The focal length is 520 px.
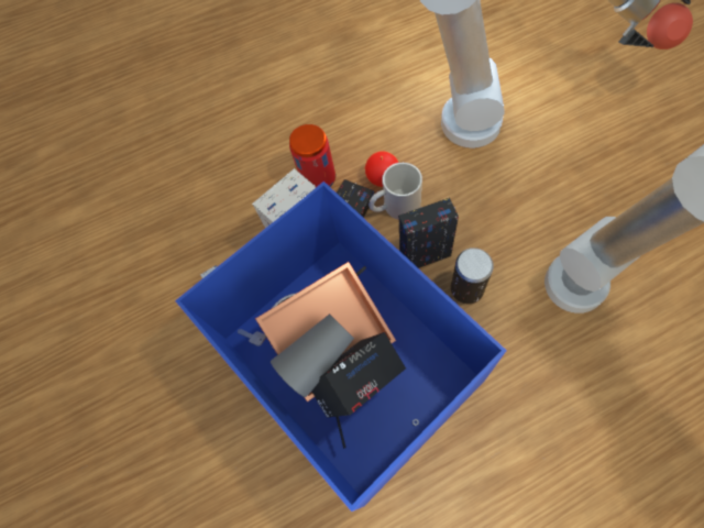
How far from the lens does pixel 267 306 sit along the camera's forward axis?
1020mm

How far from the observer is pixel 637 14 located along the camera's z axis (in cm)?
87.3

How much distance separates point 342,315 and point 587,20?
0.988m

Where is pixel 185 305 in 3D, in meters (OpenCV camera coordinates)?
(-0.258, 0.064, 0.824)

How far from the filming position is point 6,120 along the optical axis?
50.32 inches

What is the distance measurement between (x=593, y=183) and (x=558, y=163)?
8.5 cm

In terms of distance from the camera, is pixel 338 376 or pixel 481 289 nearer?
pixel 338 376

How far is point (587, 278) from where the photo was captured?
83.0 centimetres

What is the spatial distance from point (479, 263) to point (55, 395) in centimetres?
81.1

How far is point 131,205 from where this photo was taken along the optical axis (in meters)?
1.149

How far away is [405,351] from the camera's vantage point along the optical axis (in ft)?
3.139

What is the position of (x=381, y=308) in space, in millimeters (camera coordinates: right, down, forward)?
(57, 86, 995)

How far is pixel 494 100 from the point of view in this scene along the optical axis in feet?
3.284

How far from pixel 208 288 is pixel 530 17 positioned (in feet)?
3.393

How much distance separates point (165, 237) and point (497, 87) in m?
0.749

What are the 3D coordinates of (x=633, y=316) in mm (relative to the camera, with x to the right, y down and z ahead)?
(531, 99, 941)

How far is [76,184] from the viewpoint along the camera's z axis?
1.185 metres

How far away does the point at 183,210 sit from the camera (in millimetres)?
1131

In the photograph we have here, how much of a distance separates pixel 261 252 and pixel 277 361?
7.93 inches
